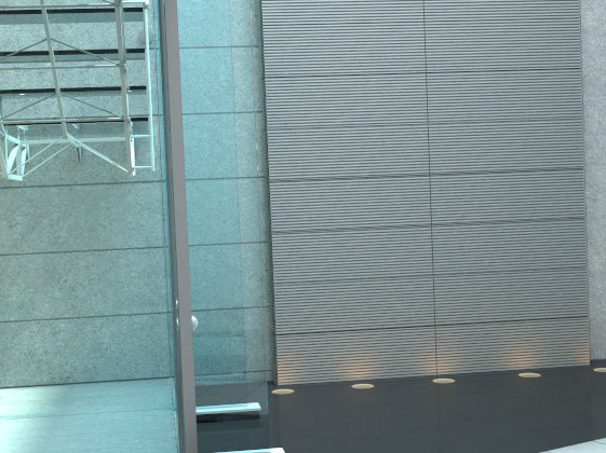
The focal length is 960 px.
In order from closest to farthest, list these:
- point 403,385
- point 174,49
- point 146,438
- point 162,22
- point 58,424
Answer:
point 174,49, point 162,22, point 146,438, point 58,424, point 403,385

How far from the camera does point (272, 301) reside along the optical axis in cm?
582

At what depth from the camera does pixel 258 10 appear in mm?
5839

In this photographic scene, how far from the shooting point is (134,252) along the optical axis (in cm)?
580

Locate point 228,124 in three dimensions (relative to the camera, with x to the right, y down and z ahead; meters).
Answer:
(-0.31, -0.43, 4.00)

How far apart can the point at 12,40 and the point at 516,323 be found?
139 inches

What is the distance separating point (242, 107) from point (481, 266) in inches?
98.6

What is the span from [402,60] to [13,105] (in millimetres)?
2357

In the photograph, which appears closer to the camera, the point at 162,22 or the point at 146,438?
the point at 162,22

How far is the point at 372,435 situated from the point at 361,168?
1864 millimetres

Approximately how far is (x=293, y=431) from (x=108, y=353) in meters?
1.63

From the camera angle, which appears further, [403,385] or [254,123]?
[403,385]

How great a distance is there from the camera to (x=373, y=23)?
19.1ft

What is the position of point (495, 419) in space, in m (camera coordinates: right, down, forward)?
(0.95, 0.96, 4.78)

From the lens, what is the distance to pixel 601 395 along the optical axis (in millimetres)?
5234

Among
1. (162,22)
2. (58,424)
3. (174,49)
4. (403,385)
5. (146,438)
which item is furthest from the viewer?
(403,385)

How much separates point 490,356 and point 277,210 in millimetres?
1618

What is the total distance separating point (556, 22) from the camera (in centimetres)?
602

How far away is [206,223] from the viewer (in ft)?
13.1

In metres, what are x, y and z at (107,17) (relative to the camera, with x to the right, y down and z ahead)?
(-0.89, -0.95, 4.32)

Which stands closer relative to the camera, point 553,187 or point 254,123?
point 254,123

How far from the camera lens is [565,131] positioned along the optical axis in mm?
6033

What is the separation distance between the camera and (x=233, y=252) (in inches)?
158
